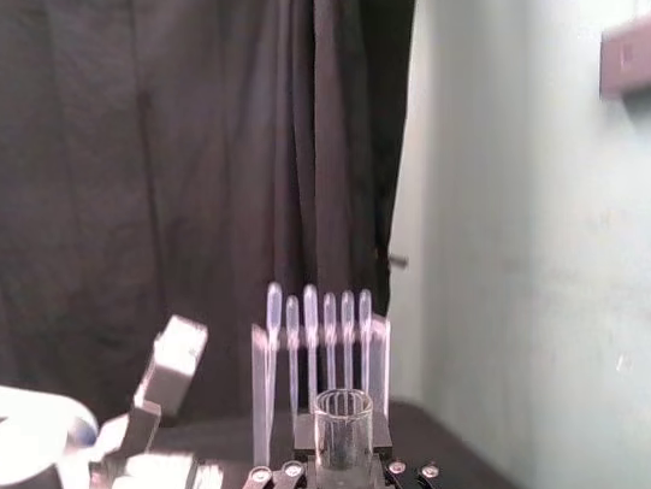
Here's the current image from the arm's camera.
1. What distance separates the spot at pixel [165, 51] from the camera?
~115.4 cm
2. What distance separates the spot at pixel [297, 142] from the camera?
~103.0 cm
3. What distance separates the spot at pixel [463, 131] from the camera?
~112.8 cm
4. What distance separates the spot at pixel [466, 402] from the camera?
~114.6 cm
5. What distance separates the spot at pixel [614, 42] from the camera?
~69.7 cm
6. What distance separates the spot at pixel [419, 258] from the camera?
~134.7 cm
